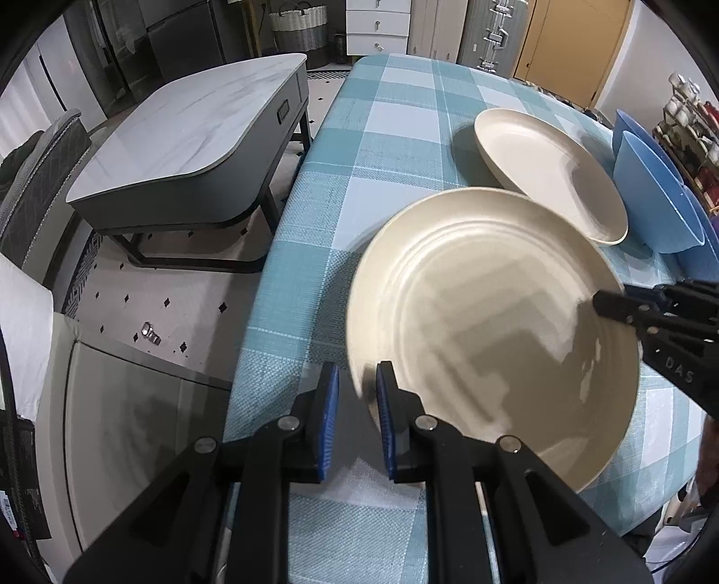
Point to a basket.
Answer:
[298, 22]

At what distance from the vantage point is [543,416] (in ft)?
0.414

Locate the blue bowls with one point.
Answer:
(651, 189)

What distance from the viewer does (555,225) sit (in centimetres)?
15.9

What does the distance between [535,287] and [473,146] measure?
0.165 meters

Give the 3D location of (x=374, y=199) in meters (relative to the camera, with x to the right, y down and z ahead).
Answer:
(0.013, -0.074, 0.197)

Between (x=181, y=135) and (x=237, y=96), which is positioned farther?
(x=237, y=96)

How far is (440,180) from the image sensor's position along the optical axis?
208 millimetres

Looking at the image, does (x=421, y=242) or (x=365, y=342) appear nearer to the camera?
(x=365, y=342)

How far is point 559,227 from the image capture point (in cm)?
15.8

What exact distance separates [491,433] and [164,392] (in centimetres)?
30.8

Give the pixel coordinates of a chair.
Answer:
(40, 170)

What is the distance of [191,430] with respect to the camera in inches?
10.92

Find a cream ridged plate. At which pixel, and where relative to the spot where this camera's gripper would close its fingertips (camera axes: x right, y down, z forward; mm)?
[489, 332], offset (79, -15, 19)

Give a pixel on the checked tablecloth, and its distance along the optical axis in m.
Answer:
(386, 148), 0.223 m

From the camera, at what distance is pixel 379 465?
0.418ft

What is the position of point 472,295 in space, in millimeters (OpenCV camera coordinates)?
(70, -2, 158)

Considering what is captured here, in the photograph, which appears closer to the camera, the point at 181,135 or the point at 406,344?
the point at 406,344

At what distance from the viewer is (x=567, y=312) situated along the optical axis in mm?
151

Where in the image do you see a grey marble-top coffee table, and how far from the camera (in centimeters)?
[188,143], 38.1 centimeters

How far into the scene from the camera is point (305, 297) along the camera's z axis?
0.165m

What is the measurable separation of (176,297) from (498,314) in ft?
2.495

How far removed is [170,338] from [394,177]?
2.228 ft
